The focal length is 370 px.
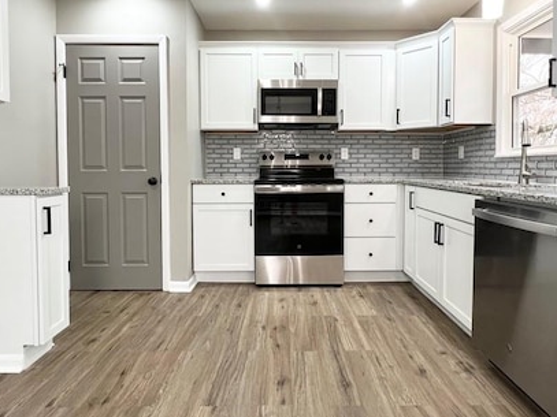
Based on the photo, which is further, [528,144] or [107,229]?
[107,229]

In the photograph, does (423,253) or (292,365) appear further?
(423,253)

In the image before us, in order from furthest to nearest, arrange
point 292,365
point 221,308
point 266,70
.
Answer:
1. point 266,70
2. point 221,308
3. point 292,365

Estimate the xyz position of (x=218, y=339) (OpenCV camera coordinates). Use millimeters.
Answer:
(-358, 777, 2337)

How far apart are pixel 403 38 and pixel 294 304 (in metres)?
2.82

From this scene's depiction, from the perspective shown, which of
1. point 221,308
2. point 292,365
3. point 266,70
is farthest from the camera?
point 266,70

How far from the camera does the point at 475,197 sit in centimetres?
204

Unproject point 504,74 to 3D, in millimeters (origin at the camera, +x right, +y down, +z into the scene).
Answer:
(1760, -1049, 2783)

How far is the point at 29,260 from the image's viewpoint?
1.96m

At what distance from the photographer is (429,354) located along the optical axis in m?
2.12

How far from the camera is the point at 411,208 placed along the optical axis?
3.14 meters

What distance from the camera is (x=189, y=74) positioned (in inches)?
122

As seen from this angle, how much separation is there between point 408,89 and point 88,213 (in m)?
3.04

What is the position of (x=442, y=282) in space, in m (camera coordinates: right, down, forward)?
(1.11, 0.48, 2.54)

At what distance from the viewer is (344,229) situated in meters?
3.31

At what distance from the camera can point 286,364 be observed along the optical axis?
2041mm

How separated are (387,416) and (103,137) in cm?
282

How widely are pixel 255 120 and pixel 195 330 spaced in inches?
75.4

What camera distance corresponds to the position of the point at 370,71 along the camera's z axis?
3.47 metres

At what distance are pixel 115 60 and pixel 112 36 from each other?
20 centimetres

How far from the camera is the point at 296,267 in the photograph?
3288mm

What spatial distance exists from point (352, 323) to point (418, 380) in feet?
2.27
